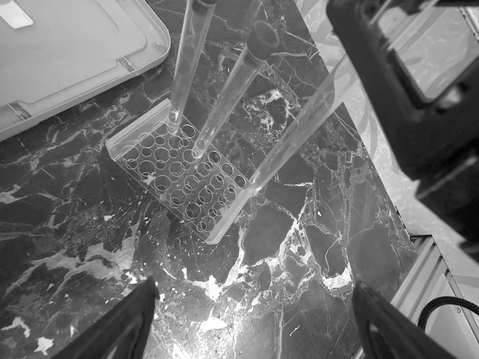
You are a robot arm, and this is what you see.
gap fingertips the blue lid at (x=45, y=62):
0.278 meters
